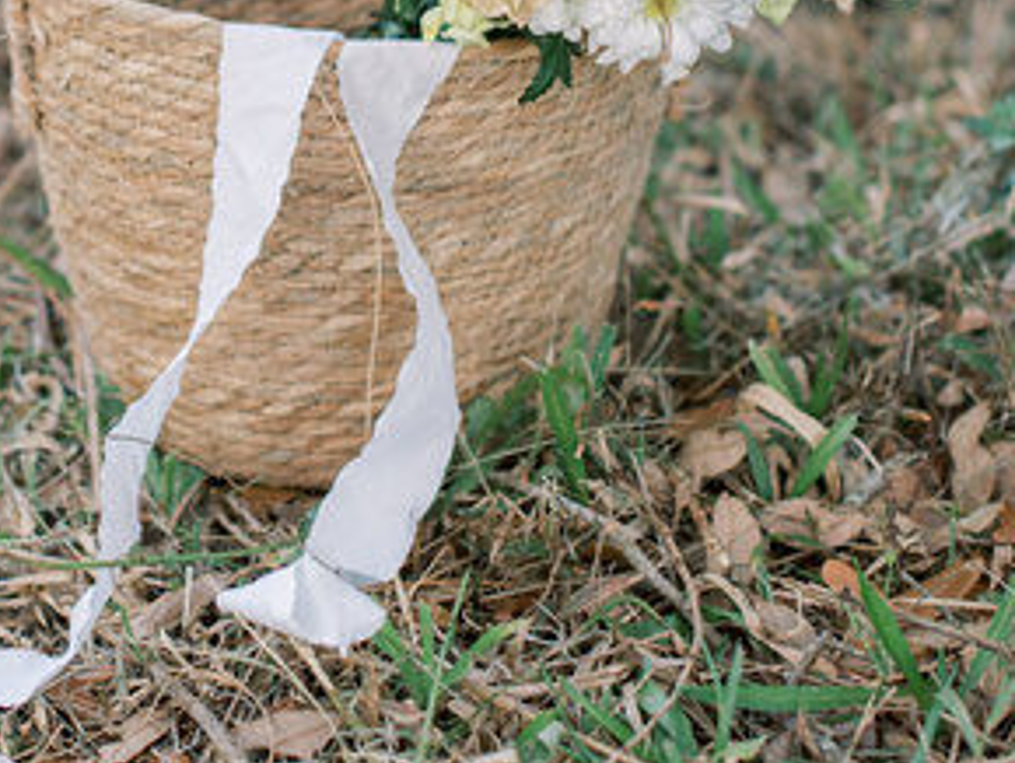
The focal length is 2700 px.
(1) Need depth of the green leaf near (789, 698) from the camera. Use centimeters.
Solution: 129.0 cm
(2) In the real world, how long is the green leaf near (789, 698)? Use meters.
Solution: 0.094 m
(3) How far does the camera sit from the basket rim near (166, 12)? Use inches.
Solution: 51.6 in
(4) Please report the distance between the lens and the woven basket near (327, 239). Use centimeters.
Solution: 136.6 cm
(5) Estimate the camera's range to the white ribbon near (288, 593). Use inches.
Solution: 51.4 in
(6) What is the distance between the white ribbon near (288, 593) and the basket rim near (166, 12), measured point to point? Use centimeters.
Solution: 28.8 cm
